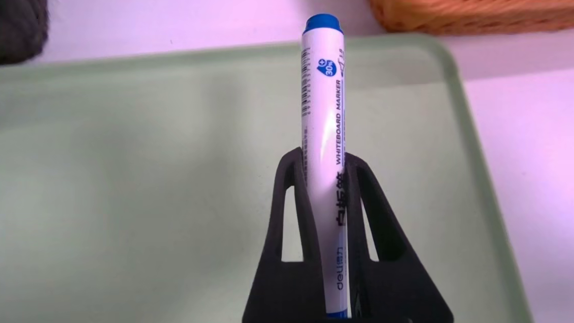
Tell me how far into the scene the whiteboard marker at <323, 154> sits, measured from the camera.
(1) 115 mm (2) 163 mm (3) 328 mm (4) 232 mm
(1) 115 mm
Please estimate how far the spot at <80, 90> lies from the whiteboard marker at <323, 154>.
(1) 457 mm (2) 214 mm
(2) 214 mm
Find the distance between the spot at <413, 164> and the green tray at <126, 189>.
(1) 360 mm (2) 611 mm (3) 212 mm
(3) 212 mm
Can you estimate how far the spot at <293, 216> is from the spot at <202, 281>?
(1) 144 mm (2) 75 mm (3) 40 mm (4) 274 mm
(2) 75 mm
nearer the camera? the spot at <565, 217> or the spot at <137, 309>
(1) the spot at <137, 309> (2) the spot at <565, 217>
(1) the spot at <137, 309>
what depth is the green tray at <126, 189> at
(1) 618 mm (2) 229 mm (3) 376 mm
(2) 229 mm
